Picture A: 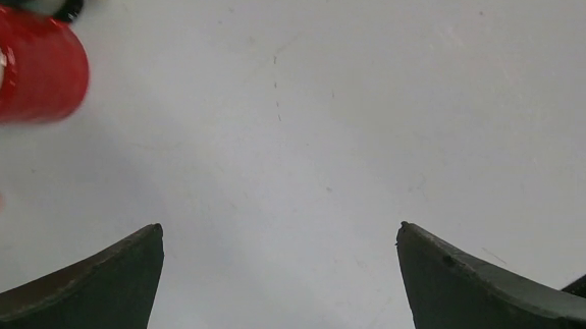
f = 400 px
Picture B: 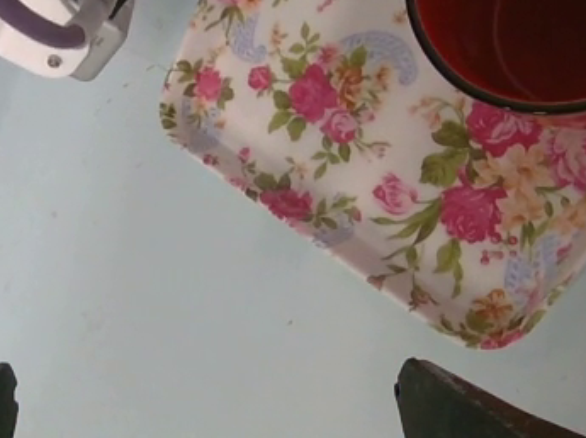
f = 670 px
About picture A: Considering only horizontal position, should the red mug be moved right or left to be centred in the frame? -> Right
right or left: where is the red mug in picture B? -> Right
